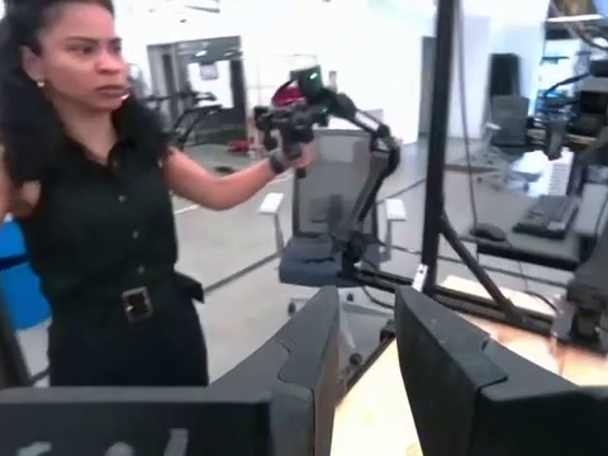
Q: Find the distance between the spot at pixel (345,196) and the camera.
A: 229.9 centimetres
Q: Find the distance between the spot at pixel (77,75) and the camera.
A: 69.0 centimetres
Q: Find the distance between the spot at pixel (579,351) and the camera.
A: 84.2 centimetres
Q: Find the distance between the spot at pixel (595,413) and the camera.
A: 3.7 centimetres
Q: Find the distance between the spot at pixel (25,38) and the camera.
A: 66.1 centimetres
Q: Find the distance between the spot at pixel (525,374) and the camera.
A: 6.1 centimetres
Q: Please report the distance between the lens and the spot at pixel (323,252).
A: 208.8 centimetres
